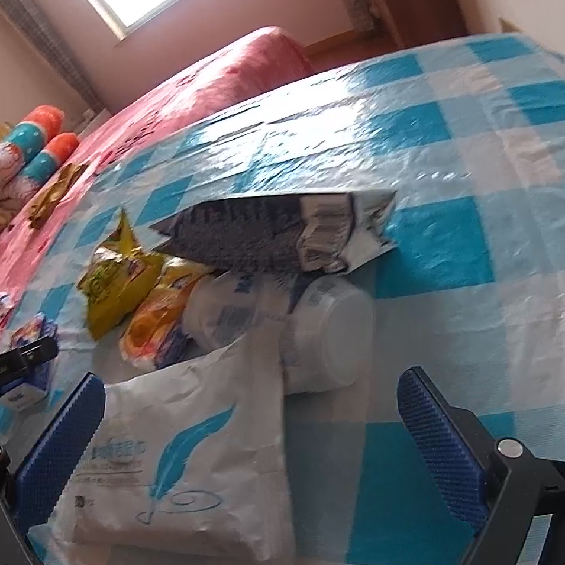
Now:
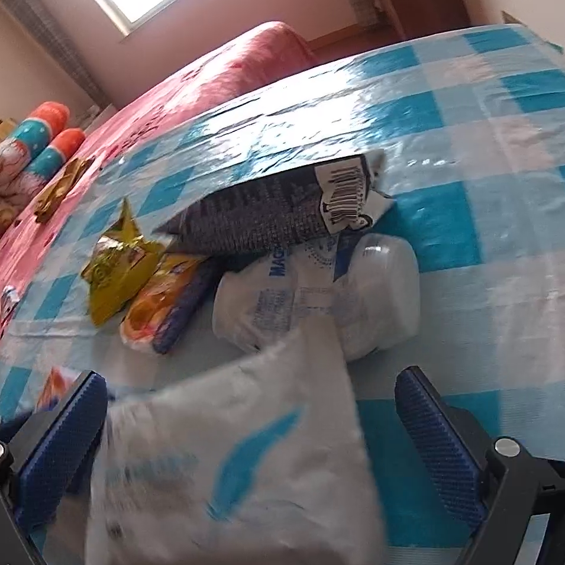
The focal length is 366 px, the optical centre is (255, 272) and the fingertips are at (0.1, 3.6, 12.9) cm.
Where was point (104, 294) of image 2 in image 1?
[102, 307]
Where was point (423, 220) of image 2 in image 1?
[435, 236]
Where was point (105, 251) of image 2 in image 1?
[102, 263]
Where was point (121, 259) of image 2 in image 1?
[120, 272]
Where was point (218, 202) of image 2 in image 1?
[208, 213]
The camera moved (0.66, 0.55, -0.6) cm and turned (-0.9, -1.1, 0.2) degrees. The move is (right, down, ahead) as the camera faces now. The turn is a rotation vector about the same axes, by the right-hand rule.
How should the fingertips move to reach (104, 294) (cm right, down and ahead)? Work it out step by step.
Same point in image 1: (102, 307)
Lens distortion: small
Corrected for the turn = (102, 307) rotated by (0.9, 1.1, -0.2) degrees = (111, 301)
Parallax in x = 111 − 104 = 7 px, too small to triangulate
Depth by eye ≈ 24.6 cm
Right of the camera ≈ -10.8 cm
Down from the camera ≈ 1.6 cm
From the fingertips = (right, down, depth) − fingertips = (-10.8, 1.6, 24.6) − (0.1, 3.6, 12.9) = (-10.9, -2.0, 11.7) cm
Would closing now pinch that exact spot? no
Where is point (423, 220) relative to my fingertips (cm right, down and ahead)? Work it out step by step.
Same point in image 1: (435, 236)
Lens distortion: significant, but it mostly cancels in the depth
Corrected for the turn = (435, 236) rotated by (0.9, 1.1, -0.2) degrees = (444, 229)
Parallax in x = 444 − 423 = 21 px
Pixels from centre = 444 − 255 = 189 px
Depth = (focal length × move right − pixels from centre × move ahead) / parallax = (366 × 0.66 − 189 × (-0.6)) / 21 = (241.56 − (-113.4)) / 21 = 354.96 / 21 = 16.9 cm
Right of the camera ≈ 8.5 cm
Down from the camera ≈ -2.6 cm
From the fingertips = (right, down, depth) − fingertips = (8.5, -2.6, 16.9) − (0.1, 3.6, 12.9) = (8.4, -6.2, 4.0) cm
Would closing now pinch that exact spot? no
